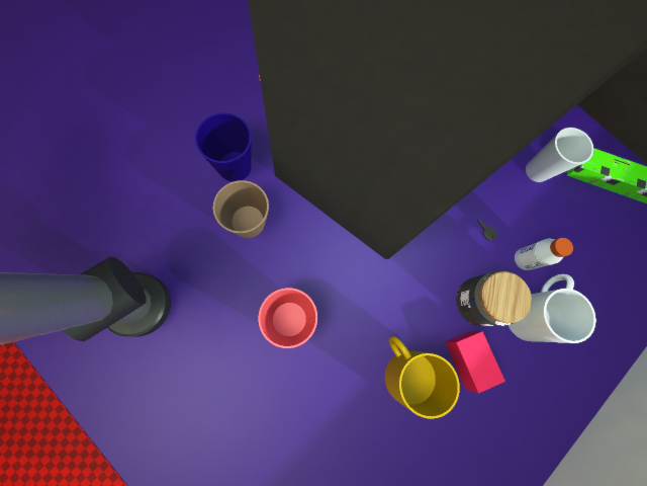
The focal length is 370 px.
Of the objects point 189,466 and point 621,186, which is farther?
point 621,186

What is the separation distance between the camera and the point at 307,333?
0.59 meters

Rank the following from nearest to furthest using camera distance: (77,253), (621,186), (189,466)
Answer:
(189,466) → (77,253) → (621,186)

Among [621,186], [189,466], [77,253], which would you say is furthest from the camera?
[621,186]

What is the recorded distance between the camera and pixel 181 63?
757 mm

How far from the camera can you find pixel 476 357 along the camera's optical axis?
0.61 m

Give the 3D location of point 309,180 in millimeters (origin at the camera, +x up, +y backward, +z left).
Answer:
(102, -609, 22)

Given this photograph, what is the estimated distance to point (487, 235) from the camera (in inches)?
27.86

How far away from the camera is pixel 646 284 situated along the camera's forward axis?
0.71m

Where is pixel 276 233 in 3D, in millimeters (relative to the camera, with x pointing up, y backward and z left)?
(18, -686, 87)

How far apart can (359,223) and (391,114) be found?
29.7cm

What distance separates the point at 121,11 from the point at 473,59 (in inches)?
32.74

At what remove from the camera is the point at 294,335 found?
2.099 feet

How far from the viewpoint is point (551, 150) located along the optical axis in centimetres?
65.9

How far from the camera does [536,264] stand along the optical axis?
0.66m

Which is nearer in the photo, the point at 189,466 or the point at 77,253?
the point at 189,466

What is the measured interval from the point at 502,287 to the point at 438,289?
12.0cm

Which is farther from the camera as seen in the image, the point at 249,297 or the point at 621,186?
the point at 621,186

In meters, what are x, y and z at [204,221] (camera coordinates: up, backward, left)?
(0.040, -0.683, 0.218)

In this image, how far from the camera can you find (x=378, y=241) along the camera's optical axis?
63.2 cm

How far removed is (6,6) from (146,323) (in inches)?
28.75

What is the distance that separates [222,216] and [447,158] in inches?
16.33

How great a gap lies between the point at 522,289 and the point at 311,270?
0.35 metres
